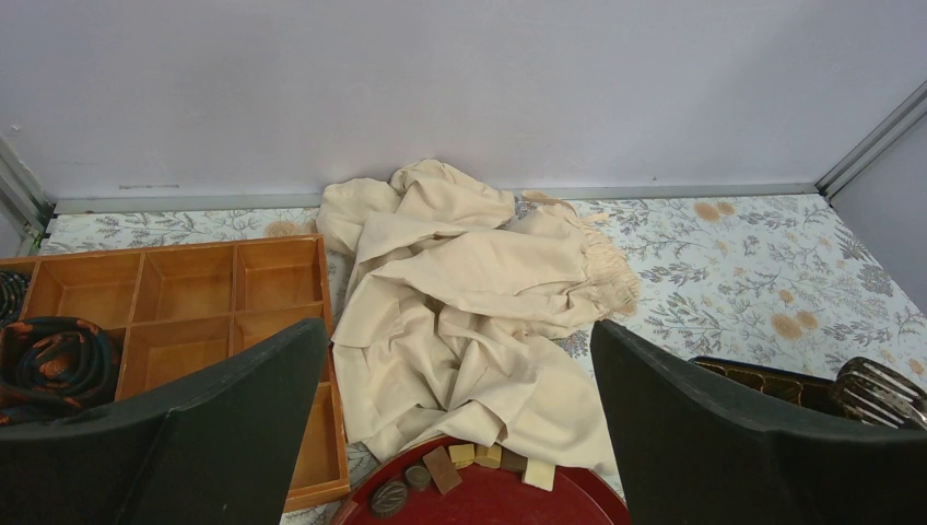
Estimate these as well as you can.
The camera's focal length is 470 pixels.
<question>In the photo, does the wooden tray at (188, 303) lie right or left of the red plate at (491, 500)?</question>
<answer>left</answer>
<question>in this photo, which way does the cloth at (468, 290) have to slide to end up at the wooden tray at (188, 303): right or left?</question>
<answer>left</answer>
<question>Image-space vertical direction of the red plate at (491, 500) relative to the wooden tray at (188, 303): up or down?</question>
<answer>down</answer>
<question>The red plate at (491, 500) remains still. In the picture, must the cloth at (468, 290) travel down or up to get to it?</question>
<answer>down</answer>
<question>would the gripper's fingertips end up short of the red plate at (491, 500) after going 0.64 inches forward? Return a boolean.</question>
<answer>True</answer>
